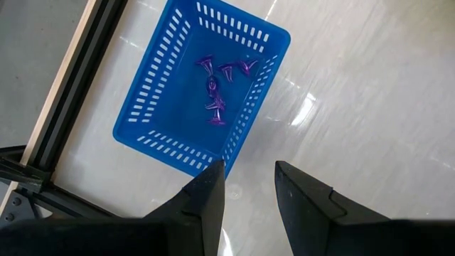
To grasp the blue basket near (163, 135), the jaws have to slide left.
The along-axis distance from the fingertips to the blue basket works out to 141 mm.
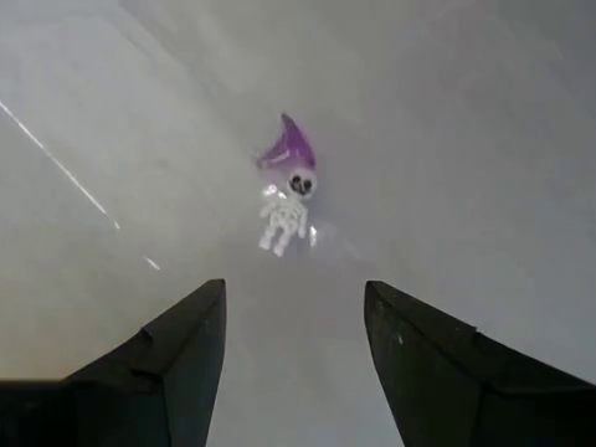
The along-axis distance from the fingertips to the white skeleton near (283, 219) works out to 51 mm.
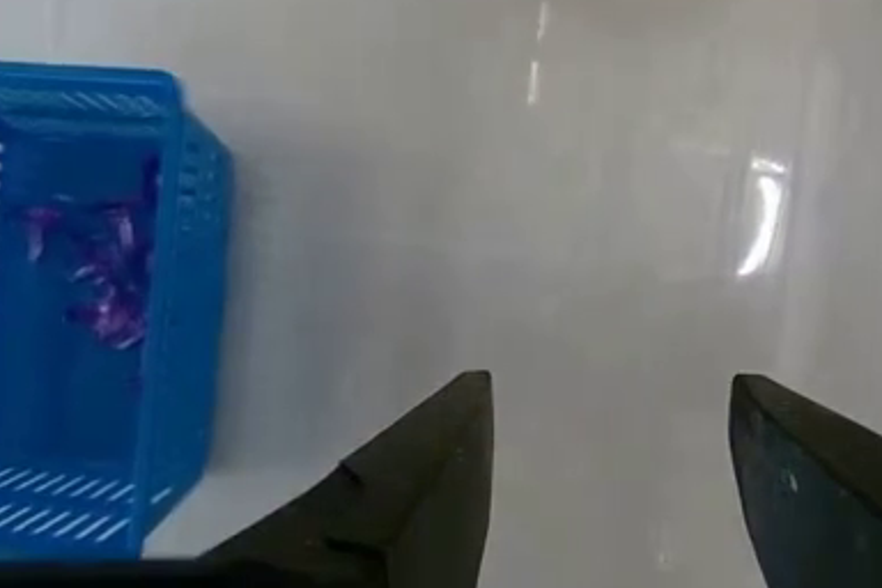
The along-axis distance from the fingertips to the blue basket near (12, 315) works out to 161 mm.
